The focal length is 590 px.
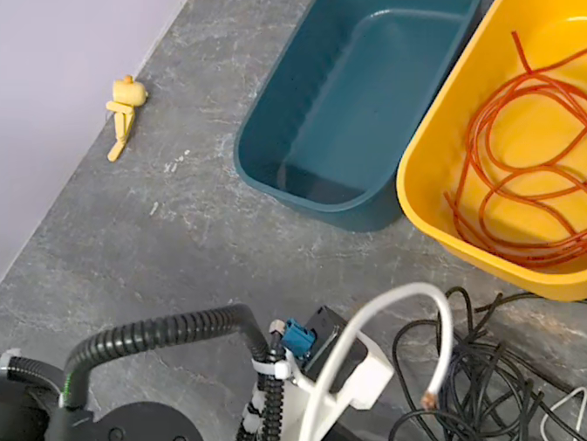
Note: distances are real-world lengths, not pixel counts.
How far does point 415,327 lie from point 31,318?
44.5 centimetres

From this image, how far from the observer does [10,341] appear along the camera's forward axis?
2.163ft

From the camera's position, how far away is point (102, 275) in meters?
0.635

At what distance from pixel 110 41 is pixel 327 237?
1.489 feet

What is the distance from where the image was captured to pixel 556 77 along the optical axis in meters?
0.475

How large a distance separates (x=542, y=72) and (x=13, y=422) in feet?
1.454

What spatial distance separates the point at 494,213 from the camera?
0.450 m

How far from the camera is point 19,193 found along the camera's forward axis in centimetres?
76.1

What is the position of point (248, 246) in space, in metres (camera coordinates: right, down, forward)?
(-0.043, 0.023, 0.558)

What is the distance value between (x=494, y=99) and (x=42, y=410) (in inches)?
15.37

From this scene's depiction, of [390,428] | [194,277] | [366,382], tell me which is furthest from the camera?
[194,277]

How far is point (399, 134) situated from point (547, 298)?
0.609ft

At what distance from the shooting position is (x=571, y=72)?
47.1 centimetres

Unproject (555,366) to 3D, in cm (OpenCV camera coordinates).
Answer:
(17.4, 9.0, 39.1)

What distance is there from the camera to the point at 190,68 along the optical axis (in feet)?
2.355

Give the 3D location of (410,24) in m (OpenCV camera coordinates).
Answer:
(0.114, -0.180, 0.574)

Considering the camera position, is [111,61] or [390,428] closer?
[390,428]

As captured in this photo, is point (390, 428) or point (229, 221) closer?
point (390, 428)

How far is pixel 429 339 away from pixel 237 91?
352 millimetres

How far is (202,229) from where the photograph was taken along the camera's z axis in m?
0.594

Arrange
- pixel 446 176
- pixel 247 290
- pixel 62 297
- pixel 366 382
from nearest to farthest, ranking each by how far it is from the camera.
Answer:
1. pixel 366 382
2. pixel 446 176
3. pixel 247 290
4. pixel 62 297

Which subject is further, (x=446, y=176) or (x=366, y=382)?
(x=446, y=176)

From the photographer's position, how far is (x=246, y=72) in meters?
0.665
